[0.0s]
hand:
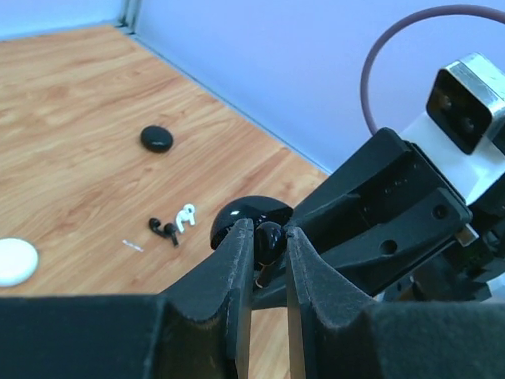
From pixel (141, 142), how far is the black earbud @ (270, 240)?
A straight line from pixel (141, 142) to the black earbud @ (270, 240) would be 491 millimeters long.
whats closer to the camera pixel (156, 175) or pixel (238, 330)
Of pixel (156, 175) and pixel (238, 330), the one in front from the camera's view is pixel (238, 330).
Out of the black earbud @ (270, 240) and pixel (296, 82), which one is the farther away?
Ranking the black earbud @ (270, 240) and pixel (296, 82) by depth, the farther comes out as pixel (296, 82).
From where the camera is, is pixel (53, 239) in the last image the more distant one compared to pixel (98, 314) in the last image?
Yes.
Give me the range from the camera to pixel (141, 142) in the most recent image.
In camera coordinates, pixel (141, 142) in the most recent image has a depth of 595 millimeters.
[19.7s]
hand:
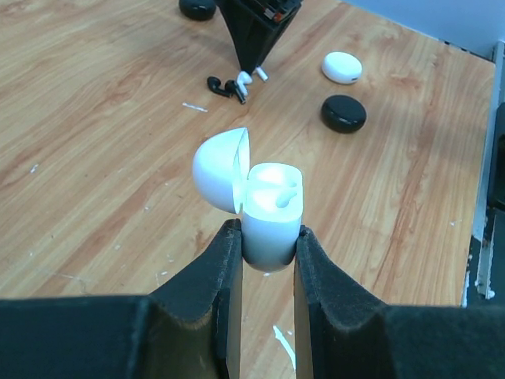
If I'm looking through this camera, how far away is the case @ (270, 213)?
Relative to the camera, the case @ (270, 213) sits at a depth of 124 millimeters.
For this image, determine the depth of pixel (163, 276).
Judging by eye, pixel (163, 276) is 281 millimeters from the camera.
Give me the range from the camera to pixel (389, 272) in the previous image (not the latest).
The distance between the camera and pixel (389, 272) in the previous image (not the latest) comes out to 220 millimeters.
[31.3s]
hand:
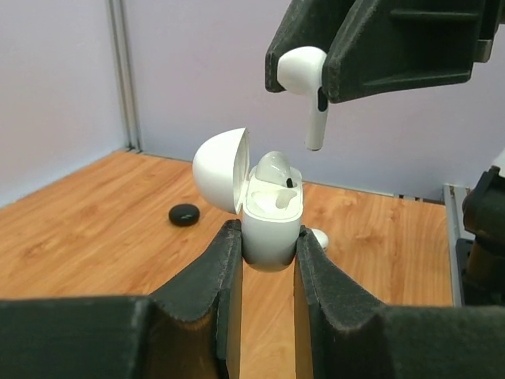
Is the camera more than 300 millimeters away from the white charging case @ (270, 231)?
No.
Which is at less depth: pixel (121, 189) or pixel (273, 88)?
Depth-wise, of pixel (121, 189) and pixel (273, 88), the nearer is pixel (273, 88).
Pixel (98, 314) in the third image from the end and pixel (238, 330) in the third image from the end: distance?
Pixel (238, 330) in the third image from the end lies at a distance from pixel (98, 314) in the third image from the end of about 54 millimeters.
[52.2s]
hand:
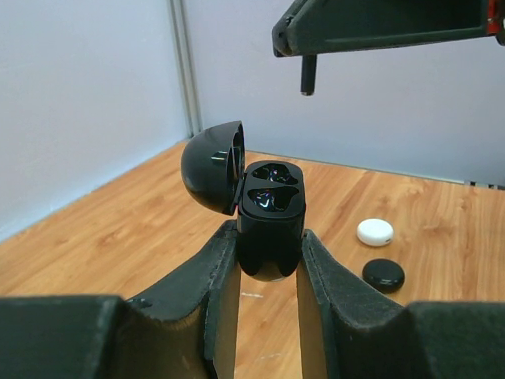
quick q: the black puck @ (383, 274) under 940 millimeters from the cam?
Yes.
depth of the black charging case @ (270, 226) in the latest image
The camera sees the black charging case @ (270, 226) in the latest image at a depth of 110 millimeters.
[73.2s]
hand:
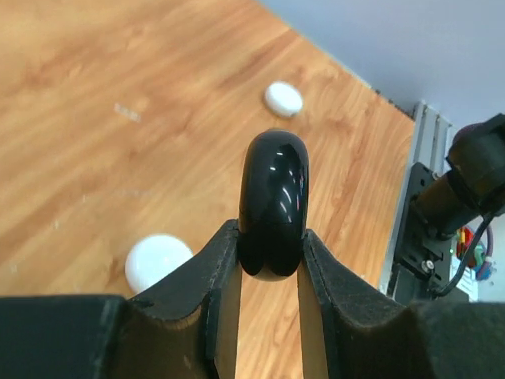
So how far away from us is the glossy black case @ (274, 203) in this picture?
The glossy black case @ (274, 203) lies at roughly 109 millimeters from the camera.
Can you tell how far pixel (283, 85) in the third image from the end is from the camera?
The camera sees pixel (283, 85) in the third image from the end at a depth of 121 millimeters.
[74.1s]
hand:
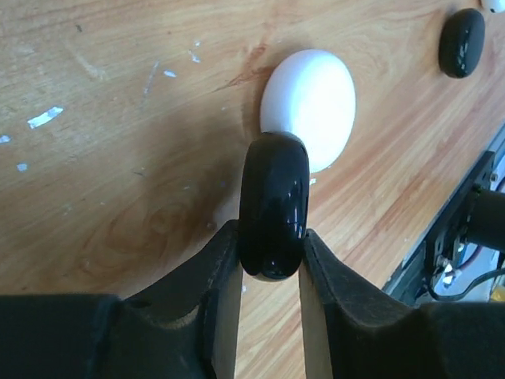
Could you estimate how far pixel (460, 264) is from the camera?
The z-distance from the camera to pixel (460, 264) is 465 millimeters.
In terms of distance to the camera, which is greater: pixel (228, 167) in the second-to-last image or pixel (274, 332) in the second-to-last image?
Of pixel (228, 167) in the second-to-last image and pixel (274, 332) in the second-to-last image, the more remote from the camera is pixel (228, 167) in the second-to-last image.
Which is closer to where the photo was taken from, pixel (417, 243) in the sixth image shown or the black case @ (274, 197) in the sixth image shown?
Looking at pixel (417, 243) in the sixth image shown and the black case @ (274, 197) in the sixth image shown, what sits nearer the lens is the black case @ (274, 197) in the sixth image shown.
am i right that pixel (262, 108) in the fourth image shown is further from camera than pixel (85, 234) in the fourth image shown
Yes.
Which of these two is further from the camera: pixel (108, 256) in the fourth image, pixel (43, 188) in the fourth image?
Measured from the camera, the farther of pixel (108, 256) in the fourth image and pixel (43, 188) in the fourth image is pixel (43, 188) in the fourth image.
